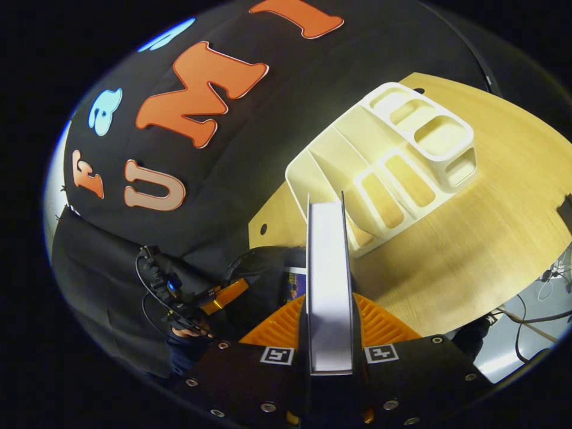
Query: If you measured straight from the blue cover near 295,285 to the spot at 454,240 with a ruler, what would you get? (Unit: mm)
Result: 394
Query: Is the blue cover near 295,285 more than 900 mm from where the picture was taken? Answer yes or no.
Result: No
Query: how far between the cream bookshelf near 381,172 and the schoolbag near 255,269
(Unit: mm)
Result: 402
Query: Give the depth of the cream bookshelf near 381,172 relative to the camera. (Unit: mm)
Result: 425
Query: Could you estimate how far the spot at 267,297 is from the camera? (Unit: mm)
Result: 414
